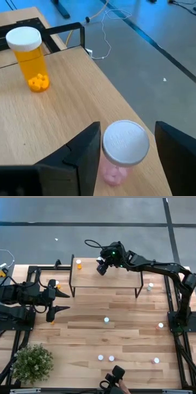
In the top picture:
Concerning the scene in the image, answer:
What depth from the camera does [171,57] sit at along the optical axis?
1774mm

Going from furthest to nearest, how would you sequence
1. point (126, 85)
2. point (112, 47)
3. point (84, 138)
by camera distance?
1. point (112, 47)
2. point (126, 85)
3. point (84, 138)

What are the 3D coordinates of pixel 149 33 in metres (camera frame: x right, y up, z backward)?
(0.604, 0.762, -2.031)

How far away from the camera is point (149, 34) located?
2.023 meters

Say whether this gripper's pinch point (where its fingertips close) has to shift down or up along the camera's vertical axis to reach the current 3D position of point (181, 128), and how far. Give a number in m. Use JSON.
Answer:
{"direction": "down", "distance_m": 0.214}

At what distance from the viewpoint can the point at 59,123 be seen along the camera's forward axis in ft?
0.556

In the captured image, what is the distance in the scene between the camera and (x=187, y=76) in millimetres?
1617

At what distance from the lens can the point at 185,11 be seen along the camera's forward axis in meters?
2.428

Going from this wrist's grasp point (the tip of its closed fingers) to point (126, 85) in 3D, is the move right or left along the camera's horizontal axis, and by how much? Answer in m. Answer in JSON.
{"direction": "right", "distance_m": 0.233}

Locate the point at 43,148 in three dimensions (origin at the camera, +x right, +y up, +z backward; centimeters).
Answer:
(-4.6, -4.3, -15.5)

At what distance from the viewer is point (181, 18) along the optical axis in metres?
2.289

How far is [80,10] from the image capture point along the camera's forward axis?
228.9 cm

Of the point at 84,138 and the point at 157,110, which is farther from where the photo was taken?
the point at 157,110

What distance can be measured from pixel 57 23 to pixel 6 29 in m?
1.742

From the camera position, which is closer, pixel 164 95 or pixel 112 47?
pixel 164 95

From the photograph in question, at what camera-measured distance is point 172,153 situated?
7.8 cm

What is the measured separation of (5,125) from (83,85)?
0.084 m

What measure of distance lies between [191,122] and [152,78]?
20.19 inches

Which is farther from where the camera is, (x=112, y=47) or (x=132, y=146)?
(x=112, y=47)

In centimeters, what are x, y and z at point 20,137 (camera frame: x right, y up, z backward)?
(-6.7, -3.4, -16.1)

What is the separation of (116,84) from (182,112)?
1.930ft

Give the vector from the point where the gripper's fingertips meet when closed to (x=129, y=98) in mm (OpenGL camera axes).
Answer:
(242, 16, -1335)

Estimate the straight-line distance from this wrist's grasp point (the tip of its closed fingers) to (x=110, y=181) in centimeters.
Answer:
5.5

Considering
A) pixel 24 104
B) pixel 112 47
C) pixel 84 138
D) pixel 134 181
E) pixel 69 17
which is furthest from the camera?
pixel 69 17

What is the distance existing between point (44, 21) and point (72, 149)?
1.733ft

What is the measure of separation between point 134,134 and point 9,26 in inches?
19.96

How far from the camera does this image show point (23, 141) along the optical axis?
158mm
